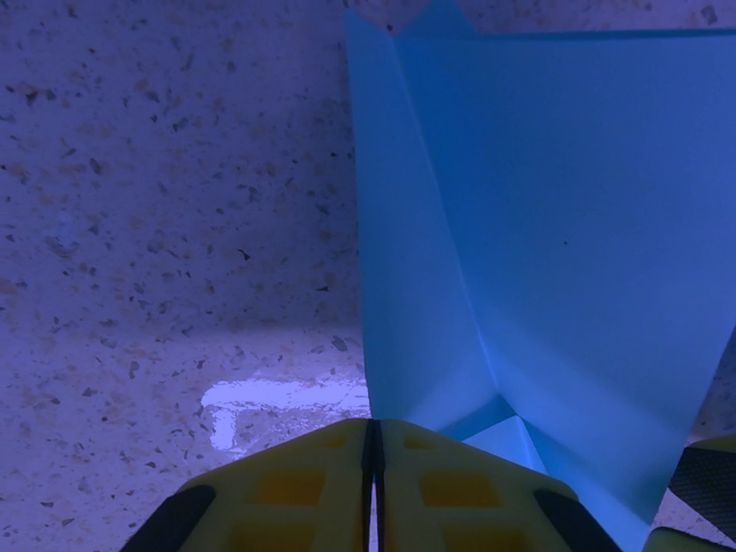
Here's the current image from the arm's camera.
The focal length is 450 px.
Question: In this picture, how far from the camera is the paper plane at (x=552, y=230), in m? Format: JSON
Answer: {"value_m": 0.117}

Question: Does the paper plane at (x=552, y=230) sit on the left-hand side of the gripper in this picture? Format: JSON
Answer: {"value": false}

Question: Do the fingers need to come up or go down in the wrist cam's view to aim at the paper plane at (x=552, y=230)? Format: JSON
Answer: {"value": "up"}

